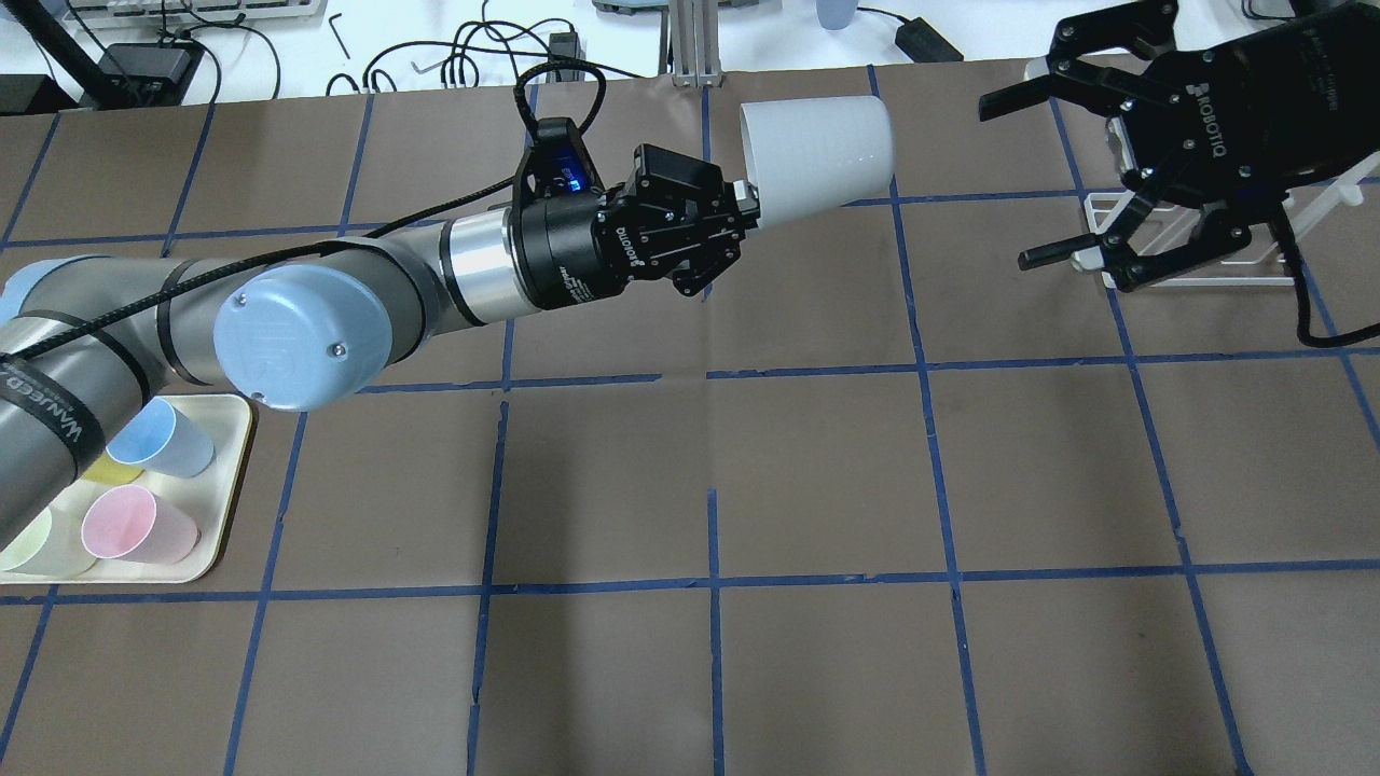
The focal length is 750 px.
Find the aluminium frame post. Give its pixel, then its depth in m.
(695, 42), 0.997 m
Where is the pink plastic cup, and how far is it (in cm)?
(124, 522), 80.5 cm
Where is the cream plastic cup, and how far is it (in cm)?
(58, 549), 77.8 cm
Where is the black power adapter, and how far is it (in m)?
(920, 40), 1.155 m
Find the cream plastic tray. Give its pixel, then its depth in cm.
(209, 497), 85.2 cm
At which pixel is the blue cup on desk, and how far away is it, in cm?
(833, 14), 117.9 cm
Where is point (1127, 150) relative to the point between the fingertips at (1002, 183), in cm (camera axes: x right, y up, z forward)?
5.5, 1.0, -2.7
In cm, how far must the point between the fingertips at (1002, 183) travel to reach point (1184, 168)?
8.6
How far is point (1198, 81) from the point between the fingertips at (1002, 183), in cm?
10.2
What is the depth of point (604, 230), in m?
0.49
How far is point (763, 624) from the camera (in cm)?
76.5
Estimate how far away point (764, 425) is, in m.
0.85
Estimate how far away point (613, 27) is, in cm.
123.6
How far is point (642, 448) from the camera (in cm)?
85.0
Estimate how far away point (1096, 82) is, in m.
0.40
